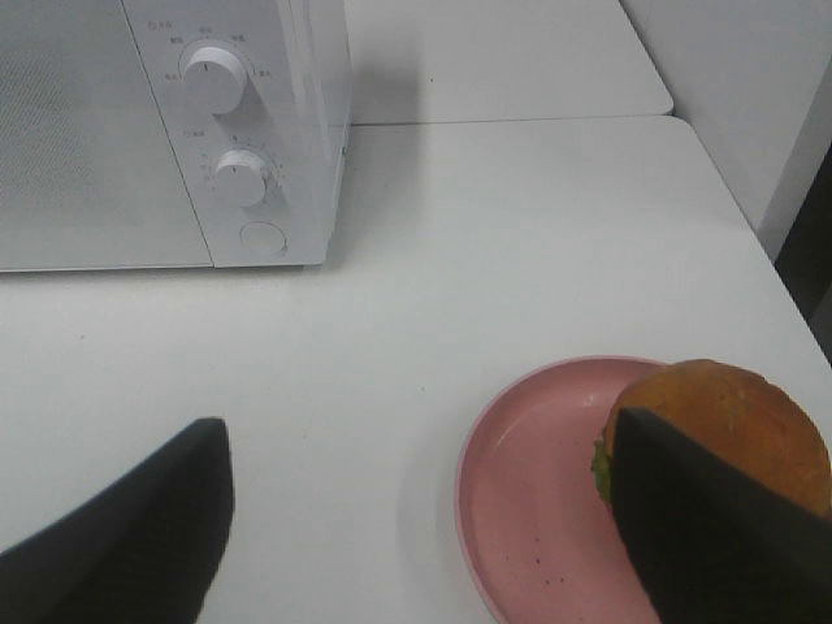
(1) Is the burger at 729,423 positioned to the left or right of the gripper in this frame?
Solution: right
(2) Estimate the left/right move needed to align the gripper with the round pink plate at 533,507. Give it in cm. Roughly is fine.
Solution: right: 7 centimeters
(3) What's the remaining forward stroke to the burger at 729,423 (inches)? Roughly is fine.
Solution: 6 inches
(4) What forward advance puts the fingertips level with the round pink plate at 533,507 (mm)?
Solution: 208 millimeters
